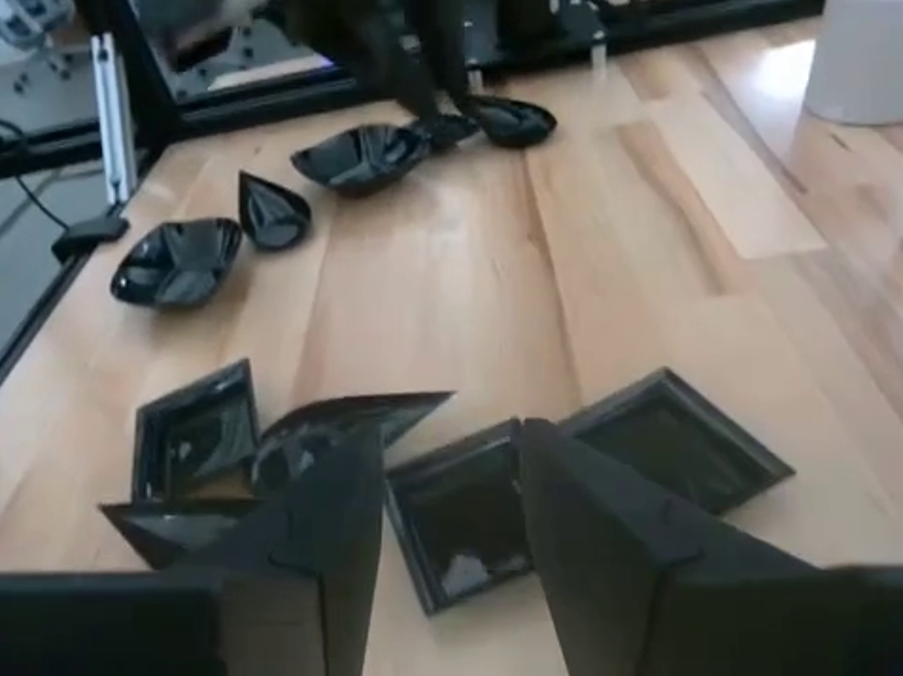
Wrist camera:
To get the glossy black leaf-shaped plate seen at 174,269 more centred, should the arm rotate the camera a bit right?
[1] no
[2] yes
[1]

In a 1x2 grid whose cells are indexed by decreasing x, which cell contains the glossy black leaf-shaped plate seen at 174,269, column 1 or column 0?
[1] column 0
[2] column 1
[2]

